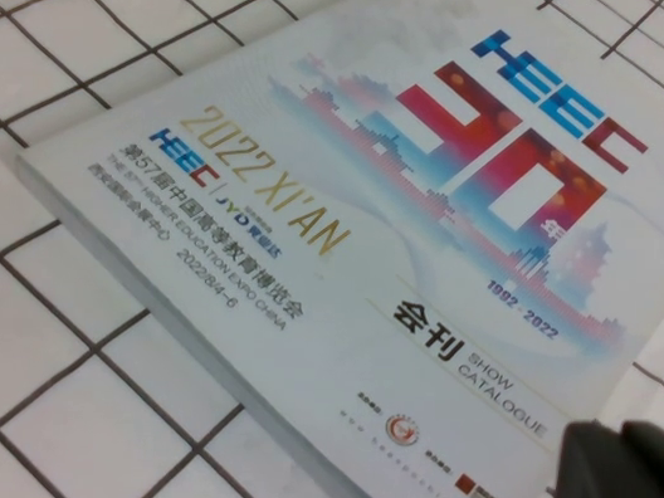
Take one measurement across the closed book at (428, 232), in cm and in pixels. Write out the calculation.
Real span ~ 21.5 cm
Endpoints: (245, 49), (603, 406)
Span in pixels = sqrt((603 - 245)**2 + (406 - 49)**2) = 506 px
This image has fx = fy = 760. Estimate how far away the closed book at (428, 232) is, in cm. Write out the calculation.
Depth = focal length * real span / span in pixels = 760 * 21.5 / 506 = 32.3 cm
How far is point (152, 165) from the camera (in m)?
0.295
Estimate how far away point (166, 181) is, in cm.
29.2
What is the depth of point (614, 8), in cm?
48.5
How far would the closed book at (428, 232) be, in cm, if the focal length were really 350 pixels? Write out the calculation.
Depth = focal length * real span / span in pixels = 350 * 21.5 / 506 = 14.9 cm
